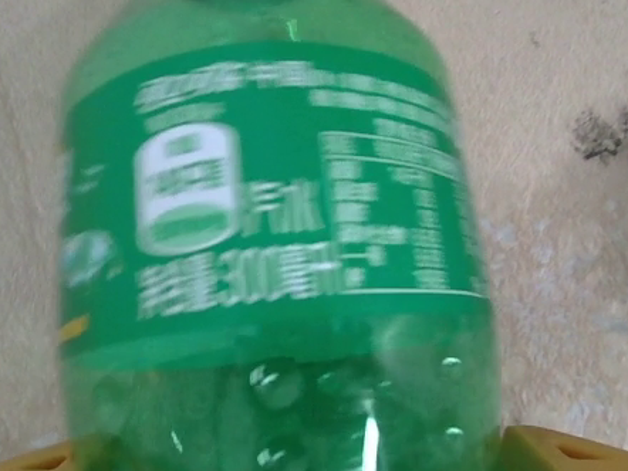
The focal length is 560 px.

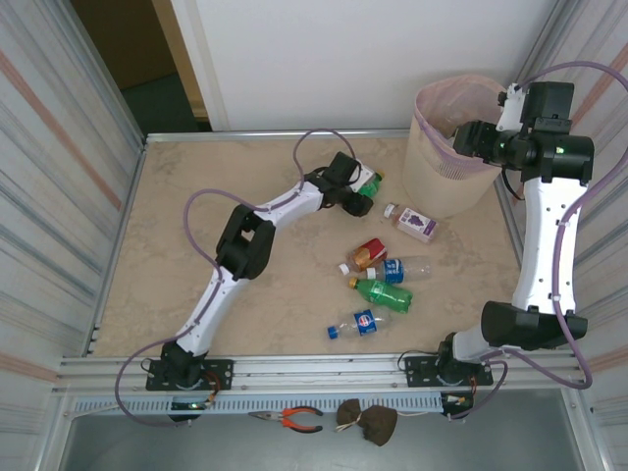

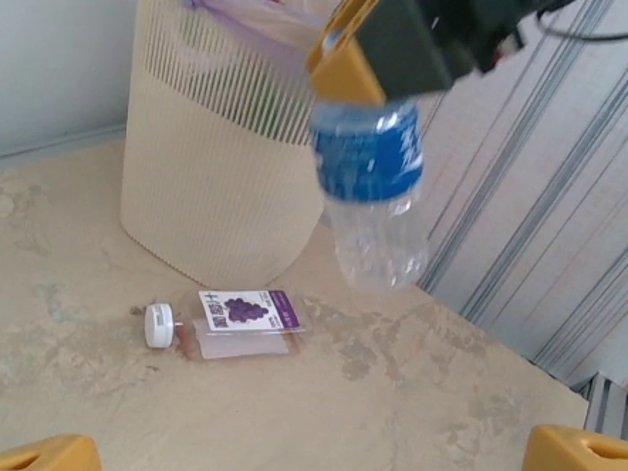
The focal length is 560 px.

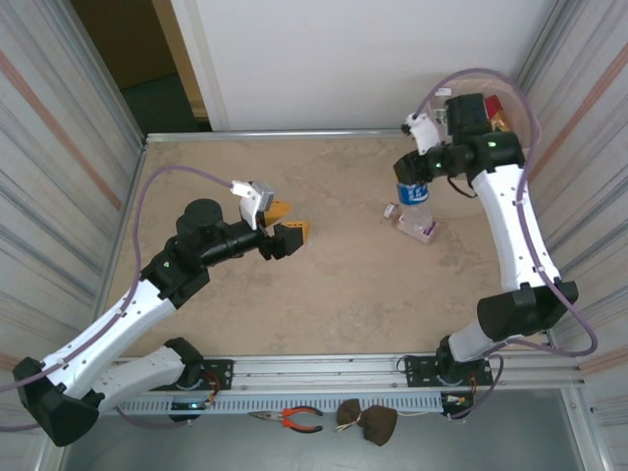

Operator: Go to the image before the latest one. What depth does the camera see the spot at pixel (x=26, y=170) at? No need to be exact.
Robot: It's 658 mm away.
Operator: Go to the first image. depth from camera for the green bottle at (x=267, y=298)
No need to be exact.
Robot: 56 mm from the camera.
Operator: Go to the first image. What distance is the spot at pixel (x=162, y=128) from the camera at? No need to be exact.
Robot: That's 63 mm.
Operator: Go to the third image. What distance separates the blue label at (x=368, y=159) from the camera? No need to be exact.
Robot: I'd say 311 mm.
